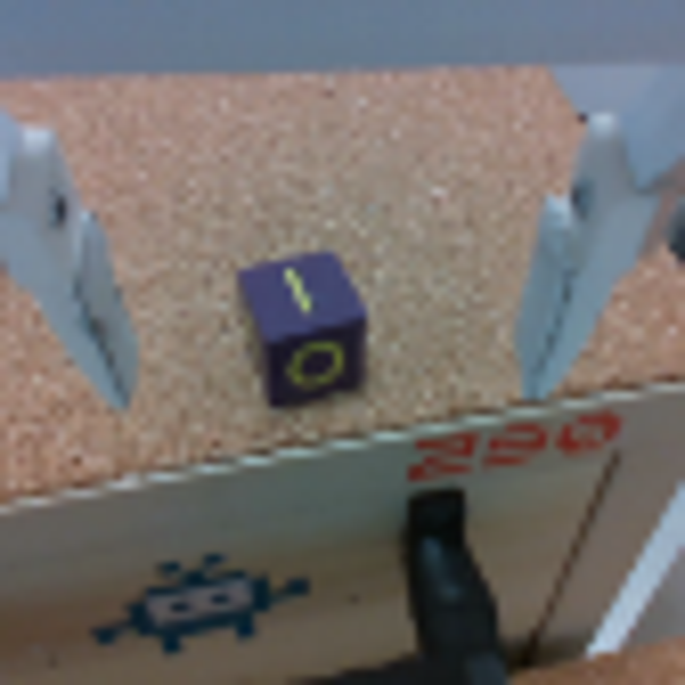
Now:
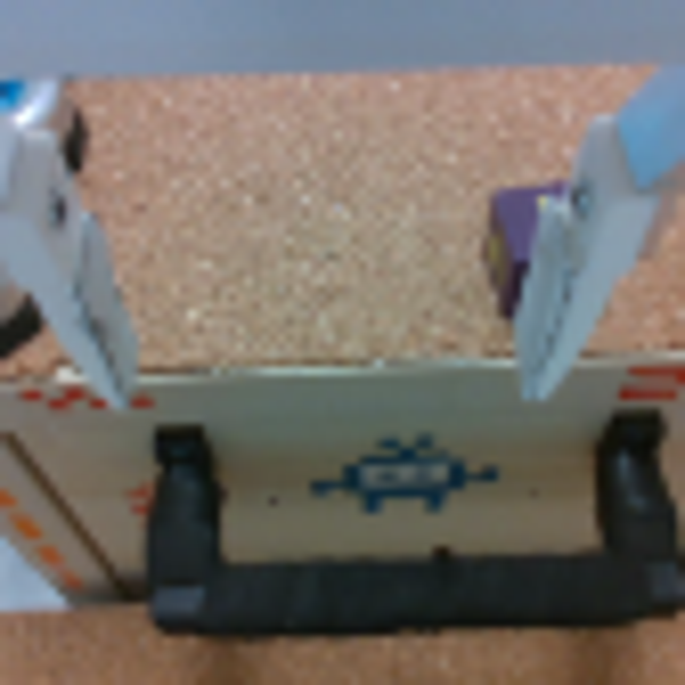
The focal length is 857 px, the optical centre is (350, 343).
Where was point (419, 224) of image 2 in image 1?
[170, 314]
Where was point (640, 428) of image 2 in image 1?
[442, 507]
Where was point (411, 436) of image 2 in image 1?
[195, 556]
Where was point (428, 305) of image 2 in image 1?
[185, 403]
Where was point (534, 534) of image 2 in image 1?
[364, 645]
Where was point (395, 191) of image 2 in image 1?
[146, 284]
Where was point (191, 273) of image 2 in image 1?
out of view
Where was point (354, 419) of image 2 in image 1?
[121, 547]
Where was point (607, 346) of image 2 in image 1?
[385, 423]
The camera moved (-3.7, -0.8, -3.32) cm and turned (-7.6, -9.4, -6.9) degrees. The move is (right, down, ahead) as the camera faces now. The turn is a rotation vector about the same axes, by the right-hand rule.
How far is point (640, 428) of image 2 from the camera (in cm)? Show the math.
Match in image 1: (442, 507)
Lens distortion: small
Corrected for the turn = (442, 507) rotated by (7.6, 9.4, 6.9) degrees = (571, 413)
Shift in x = 571 - 640 = -69 px
Pixels from centre = 571 - 350 = 221 px
Depth = (focal length * move right - pixels from centre * move ahead) / shift = (857 * (-3.7) - 221 * (-3.32)) / (-69) = (-3170.9 - (-733.72)) / (-69) = -2437.18 / (-69) = 35.3 cm
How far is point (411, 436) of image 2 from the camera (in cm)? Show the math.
Match in image 1: (195, 556)
Lens distortion: small
Corrected for the turn = (195, 556) rotated by (7.6, 9.4, 6.9) degrees = (322, 425)
Shift in x = 322 - 411 = -89 px
Pixels from centre = 322 - 350 = -28 px
Depth = (focal length * move right - pixels from centre * move ahead) / shift = (857 * (-3.7) - (-28) * (-3.32)) / (-89) = (-3170.9 - 92.96) / (-89) = -3263.86 / (-89) = 36.7 cm
